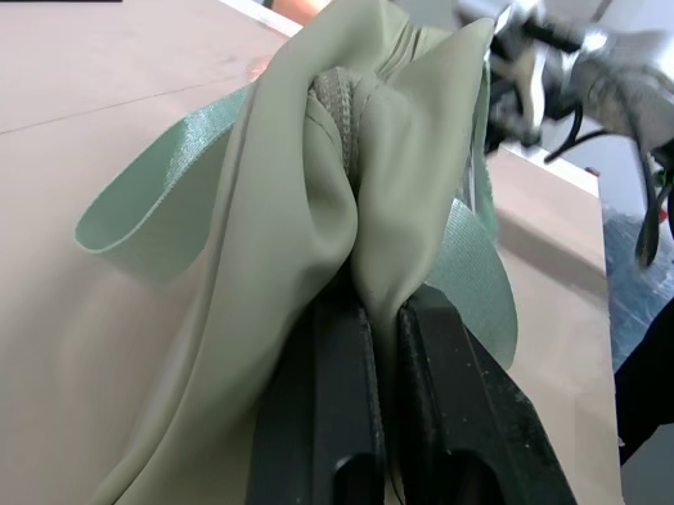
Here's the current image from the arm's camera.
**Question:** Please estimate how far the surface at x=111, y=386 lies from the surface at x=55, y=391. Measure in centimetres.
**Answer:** 1.9

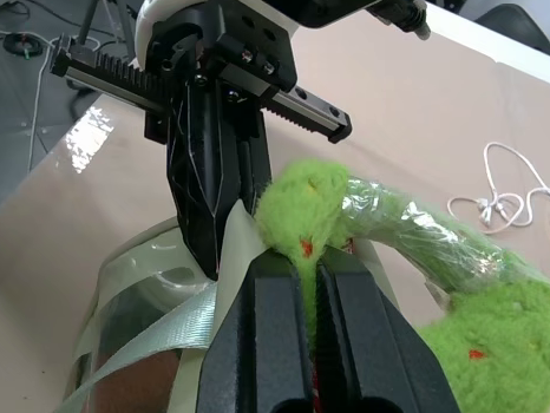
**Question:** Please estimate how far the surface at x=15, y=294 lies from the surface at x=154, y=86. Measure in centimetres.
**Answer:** 14.4

